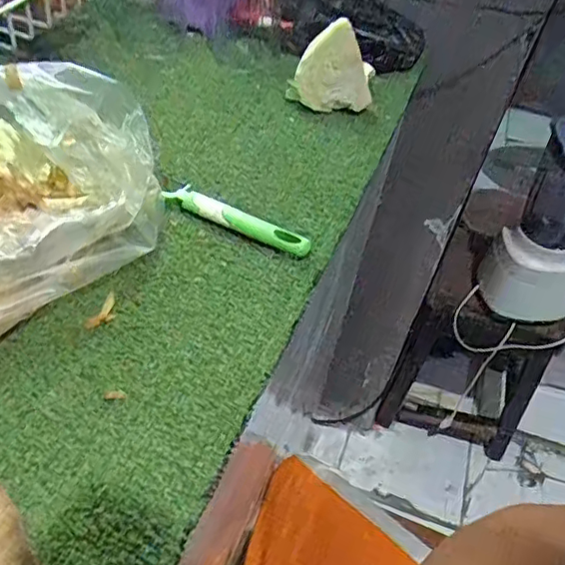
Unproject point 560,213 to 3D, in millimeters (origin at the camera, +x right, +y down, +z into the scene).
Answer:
(482, -120, 1021)

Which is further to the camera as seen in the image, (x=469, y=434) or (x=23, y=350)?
(x=469, y=434)

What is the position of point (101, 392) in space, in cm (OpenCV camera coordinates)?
(-10.9, 6.7, 35.6)

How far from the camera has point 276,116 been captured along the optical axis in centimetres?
58.7

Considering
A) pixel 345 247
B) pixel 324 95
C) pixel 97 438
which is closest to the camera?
pixel 97 438

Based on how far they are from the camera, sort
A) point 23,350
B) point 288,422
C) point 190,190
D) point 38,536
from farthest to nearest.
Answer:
1. point 288,422
2. point 190,190
3. point 23,350
4. point 38,536

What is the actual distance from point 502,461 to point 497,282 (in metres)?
0.523

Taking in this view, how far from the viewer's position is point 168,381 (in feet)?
1.197

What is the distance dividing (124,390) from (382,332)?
101.6 cm

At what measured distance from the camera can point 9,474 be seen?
12.44 inches

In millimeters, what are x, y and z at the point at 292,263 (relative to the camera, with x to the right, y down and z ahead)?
(8, -15, 449)

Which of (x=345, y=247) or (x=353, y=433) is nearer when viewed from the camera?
(x=345, y=247)

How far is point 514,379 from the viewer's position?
1260 mm

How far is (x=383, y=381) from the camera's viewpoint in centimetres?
141.3

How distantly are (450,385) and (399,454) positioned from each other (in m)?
0.227

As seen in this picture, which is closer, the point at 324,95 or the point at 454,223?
the point at 324,95

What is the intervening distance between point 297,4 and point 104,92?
13.30 inches

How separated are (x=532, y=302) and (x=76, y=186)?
0.990 meters

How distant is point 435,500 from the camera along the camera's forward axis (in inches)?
54.19

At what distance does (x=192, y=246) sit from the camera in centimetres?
45.6

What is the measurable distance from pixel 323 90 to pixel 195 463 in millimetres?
404

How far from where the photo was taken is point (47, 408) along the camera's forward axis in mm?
344

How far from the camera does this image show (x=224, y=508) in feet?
2.175
